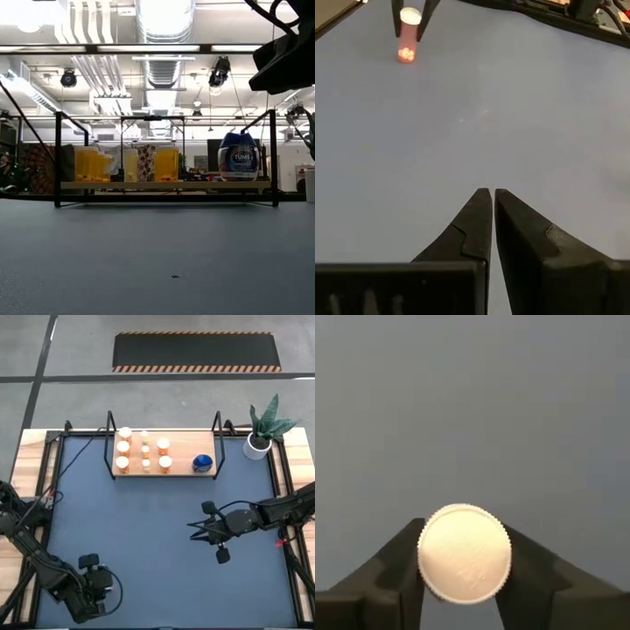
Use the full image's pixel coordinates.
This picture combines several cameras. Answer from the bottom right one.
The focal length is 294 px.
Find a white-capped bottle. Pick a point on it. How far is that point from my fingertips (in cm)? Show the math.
Where the fingertips would meet: pixel (457, 531), depth ≈ 11.0 cm
White-capped bottle: pixel (464, 554), depth ≈ 7.6 cm
Forward = object depth − fingertip depth = 7.6 − 11.0 = -3.4 cm
Right of the fingertips ≈ -0.1 cm
Down from the fingertips ≈ 0.0 cm
Distance = √(forward² + right² + down²) = √((-3.4)² + (-0.1)² + 0.0²) = 3.4 cm
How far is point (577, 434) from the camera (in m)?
0.156
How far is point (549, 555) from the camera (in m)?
0.075
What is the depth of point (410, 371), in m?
0.151
